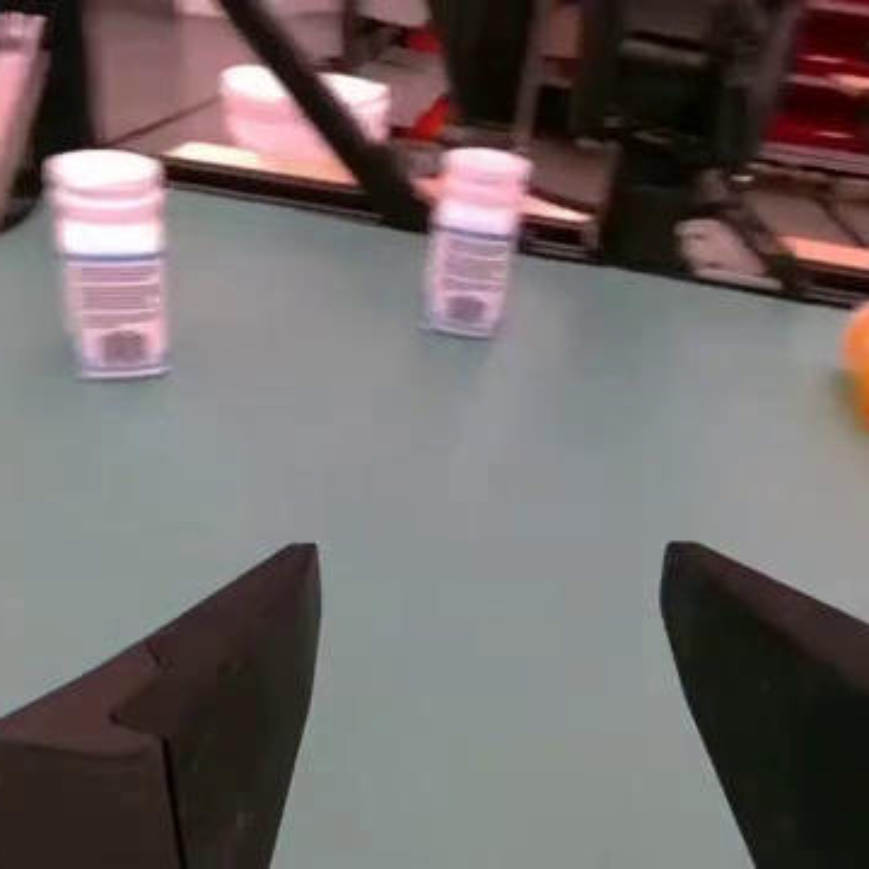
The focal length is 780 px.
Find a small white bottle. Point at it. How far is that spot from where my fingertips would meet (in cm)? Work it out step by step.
Where the fingertips would meet: pixel (489, 573), depth ~ 10.9 cm
Small white bottle: pixel (107, 182), depth ~ 28.9 cm
Ahead = object depth - fingertip depth = 28.9 - 10.9 = 18.0 cm
Right of the fingertips ~ -12.4 cm
Down from the fingertips ~ -11.4 cm
Distance = sqrt(ahead**2 + right**2 + down**2) = sqrt(18.0**2 + (-12.4)**2 + (-11.4)**2) = 24.7 cm
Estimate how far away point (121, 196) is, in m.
0.292
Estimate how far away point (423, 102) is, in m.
2.524
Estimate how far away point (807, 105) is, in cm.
313.2
